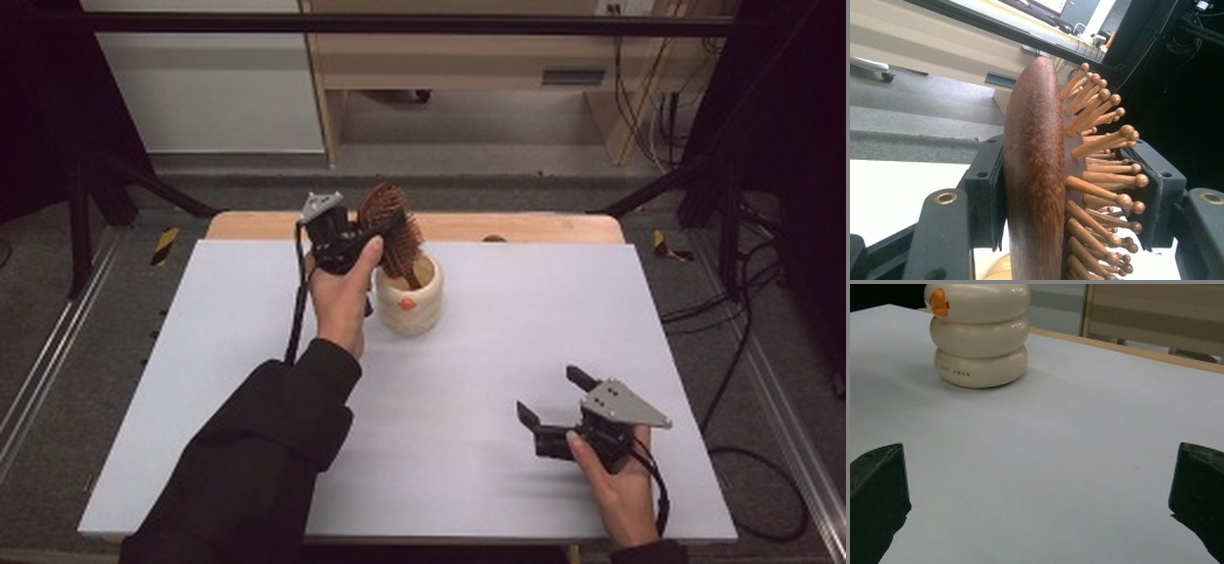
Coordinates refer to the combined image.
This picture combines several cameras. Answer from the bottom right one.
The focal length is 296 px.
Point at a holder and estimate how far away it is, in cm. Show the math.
Position in the image: (977, 332)
Edges: (930, 331), (1028, 331)
Apparent span = 1028 - 930 = 98 px
Physical span ~ 9.5 cm
Distance from the camera = focal length * physical span / apparent span = 296 * 9.5 / 98 = 28.7 cm
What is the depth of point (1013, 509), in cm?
17.7
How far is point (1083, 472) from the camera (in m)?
0.203
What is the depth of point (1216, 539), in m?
0.079
